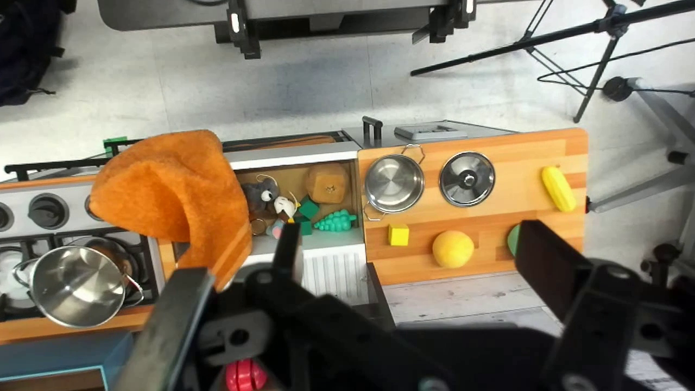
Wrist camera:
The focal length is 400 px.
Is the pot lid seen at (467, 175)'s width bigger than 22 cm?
Nope.
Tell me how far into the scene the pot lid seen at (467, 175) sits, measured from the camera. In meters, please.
0.669 m, roughly.
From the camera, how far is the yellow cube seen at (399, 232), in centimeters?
Maybe 66.7 cm.
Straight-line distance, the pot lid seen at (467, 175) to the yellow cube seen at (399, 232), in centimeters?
Best guess: 14.9 cm.
